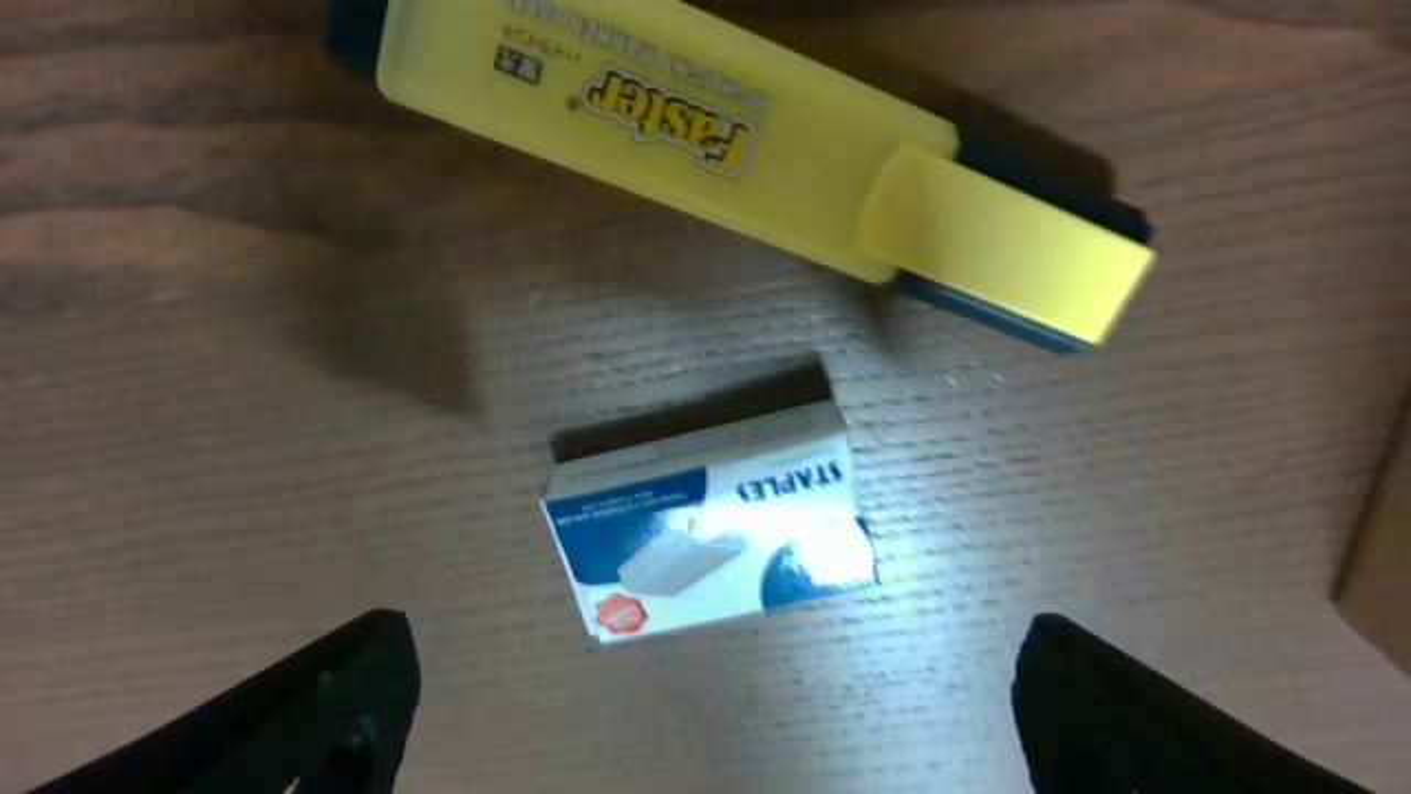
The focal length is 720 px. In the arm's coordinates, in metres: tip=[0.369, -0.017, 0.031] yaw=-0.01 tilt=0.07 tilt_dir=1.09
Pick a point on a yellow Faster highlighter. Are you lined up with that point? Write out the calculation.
Yellow Faster highlighter: pixel (640, 91)
Spot straight below the gripper: (700, 540)
Gap right in the picture ≈ -0.008 m
Gap up in the picture ≈ 0.069 m
Picture right, in the arm's axes = (cos(yaw), sin(yaw)) = (cos(-0.01), sin(-0.01)) = (1.000, -0.010)
Picture up, in the arm's axes = (-sin(yaw), cos(yaw)) = (0.010, 1.000)
Move = gap right × picture right + gap up × picture up = -0.008 × (1.000, -0.010) + 0.069 × (0.010, 1.000) = (-0.007, 0.069) m
Goal = tip + move = (0.369, -0.017) + (-0.007, 0.069) = (0.362, 0.052) m
Distance to move = √((-0.007)² + 0.069²) = 0.069 m
Lined up (within 0.02 m)? 0.069 ≥ 0.02, so no
